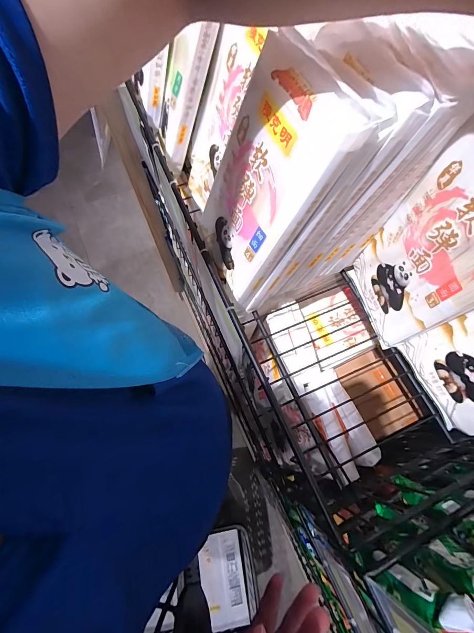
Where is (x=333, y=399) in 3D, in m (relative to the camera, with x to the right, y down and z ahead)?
(0.133, 0.115, 0.410)

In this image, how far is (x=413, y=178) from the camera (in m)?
0.29

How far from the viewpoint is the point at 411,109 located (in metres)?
0.21

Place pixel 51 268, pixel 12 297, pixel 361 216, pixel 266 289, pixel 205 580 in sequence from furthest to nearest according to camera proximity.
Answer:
pixel 205 580
pixel 266 289
pixel 361 216
pixel 51 268
pixel 12 297

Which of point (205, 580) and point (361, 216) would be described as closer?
point (361, 216)

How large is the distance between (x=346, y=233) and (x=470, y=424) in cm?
27.0

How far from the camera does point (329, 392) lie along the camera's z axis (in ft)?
1.37

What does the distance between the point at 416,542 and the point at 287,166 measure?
337 mm

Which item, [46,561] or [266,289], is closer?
[46,561]

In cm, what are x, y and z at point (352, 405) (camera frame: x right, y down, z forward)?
(16.1, 12.5, 41.4)

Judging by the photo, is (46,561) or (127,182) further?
(127,182)

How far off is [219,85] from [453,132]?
281mm

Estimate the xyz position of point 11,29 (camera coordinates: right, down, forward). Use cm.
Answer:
(-9.5, -12.1, 12.4)

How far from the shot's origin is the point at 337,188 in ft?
0.83

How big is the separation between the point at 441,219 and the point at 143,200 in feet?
2.72

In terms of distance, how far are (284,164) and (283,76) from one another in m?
0.06

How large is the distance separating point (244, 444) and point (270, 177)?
1.25 metres

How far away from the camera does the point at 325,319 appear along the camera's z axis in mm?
531

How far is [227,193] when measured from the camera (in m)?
0.34

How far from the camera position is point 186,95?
15.97 inches

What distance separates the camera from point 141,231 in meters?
1.68

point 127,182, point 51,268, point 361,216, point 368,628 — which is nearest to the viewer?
point 51,268

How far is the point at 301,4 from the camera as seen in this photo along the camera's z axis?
172 millimetres
